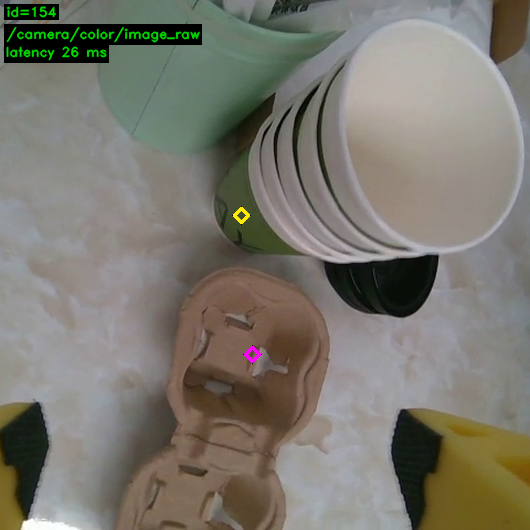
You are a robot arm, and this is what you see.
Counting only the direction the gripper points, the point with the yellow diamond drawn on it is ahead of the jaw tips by 17.6 cm.
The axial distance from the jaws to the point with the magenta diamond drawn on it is 18.8 cm.
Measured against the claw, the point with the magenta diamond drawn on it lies right.
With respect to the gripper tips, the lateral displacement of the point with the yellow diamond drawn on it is 1.2 cm to the right.
